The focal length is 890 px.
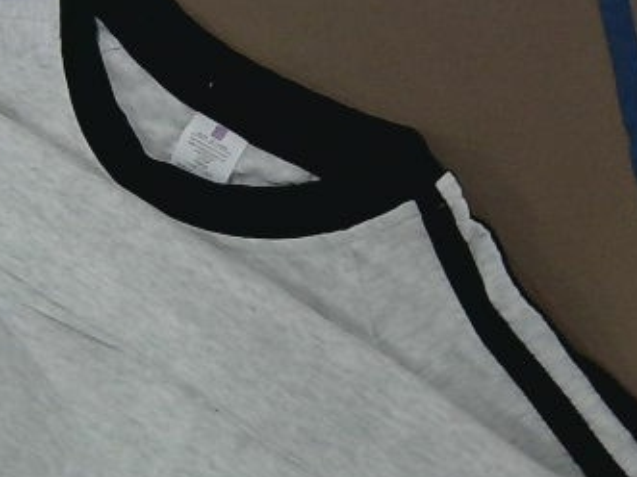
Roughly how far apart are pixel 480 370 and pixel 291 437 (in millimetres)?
72

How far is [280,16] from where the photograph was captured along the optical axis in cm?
34.1

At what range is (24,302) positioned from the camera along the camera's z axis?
0.36m

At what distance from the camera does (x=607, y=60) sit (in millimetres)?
313

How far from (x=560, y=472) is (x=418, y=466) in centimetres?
4.8

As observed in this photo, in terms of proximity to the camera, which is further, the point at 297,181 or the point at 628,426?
the point at 297,181

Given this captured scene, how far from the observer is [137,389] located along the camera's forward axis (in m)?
0.35

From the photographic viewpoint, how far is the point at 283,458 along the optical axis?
333 mm

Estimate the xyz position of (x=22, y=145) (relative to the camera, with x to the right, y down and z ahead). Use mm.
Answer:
(-121, -38, 355)

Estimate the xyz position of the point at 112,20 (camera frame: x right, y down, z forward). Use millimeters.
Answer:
(-84, -90, 357)

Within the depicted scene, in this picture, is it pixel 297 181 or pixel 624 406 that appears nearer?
pixel 624 406

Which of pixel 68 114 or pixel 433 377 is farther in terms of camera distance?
pixel 68 114

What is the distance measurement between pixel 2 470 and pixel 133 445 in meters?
0.07

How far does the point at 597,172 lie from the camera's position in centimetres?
31.7

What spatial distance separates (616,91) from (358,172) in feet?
0.31

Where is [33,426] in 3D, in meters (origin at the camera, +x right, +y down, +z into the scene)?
(-0.117, 0.078, 0.364)

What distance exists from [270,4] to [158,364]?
146 millimetres

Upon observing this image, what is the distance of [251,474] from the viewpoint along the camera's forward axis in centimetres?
33.7

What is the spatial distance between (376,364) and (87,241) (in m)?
0.12

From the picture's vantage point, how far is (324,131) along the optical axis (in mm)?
336

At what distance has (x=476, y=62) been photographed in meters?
0.32
